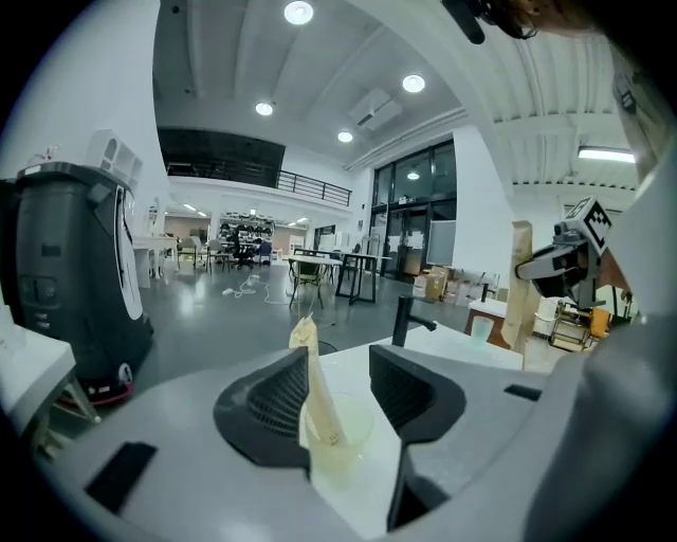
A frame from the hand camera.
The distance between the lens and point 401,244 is 5167 millimetres.
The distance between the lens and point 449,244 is 3864 millimetres.
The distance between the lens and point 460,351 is 440 millimetres.
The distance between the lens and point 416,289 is 3398 millimetres.
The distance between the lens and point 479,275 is 2617 millimetres.
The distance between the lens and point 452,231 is 3785 millimetres.
